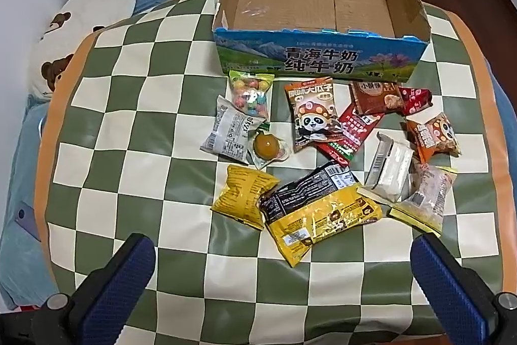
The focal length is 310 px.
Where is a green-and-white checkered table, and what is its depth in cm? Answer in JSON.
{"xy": [129, 155], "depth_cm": 48.7}
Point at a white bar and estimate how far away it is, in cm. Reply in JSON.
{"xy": [392, 164], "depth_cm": 47.9}
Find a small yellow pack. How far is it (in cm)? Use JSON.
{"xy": [242, 193], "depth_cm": 46.0}
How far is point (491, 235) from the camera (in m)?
0.440
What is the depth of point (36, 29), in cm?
90.5
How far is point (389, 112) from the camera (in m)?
0.521
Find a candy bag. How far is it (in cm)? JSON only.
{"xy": [249, 93], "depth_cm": 51.3}
